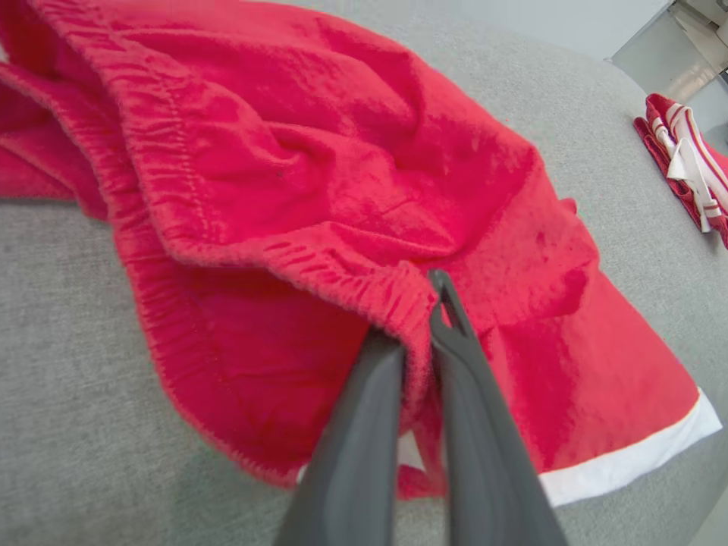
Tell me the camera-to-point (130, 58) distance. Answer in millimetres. 110 millimeters
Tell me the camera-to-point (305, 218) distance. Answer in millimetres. 130 millimeters
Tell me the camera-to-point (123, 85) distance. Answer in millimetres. 105 millimeters
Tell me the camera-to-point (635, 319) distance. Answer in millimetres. 185 millimeters
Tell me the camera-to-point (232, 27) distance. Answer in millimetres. 136 millimeters
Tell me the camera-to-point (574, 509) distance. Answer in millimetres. 168 millimeters
